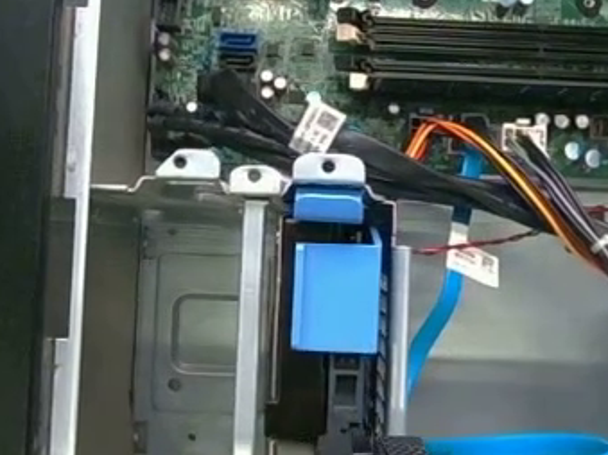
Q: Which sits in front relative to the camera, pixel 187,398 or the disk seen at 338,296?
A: disk seen at 338,296
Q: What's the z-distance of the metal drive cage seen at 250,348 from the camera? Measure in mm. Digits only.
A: 176
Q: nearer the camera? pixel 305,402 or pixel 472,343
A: pixel 305,402
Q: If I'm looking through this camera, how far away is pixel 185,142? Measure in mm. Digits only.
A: 301
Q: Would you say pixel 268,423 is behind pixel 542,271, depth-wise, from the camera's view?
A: Nope.
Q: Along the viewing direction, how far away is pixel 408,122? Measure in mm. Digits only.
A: 311
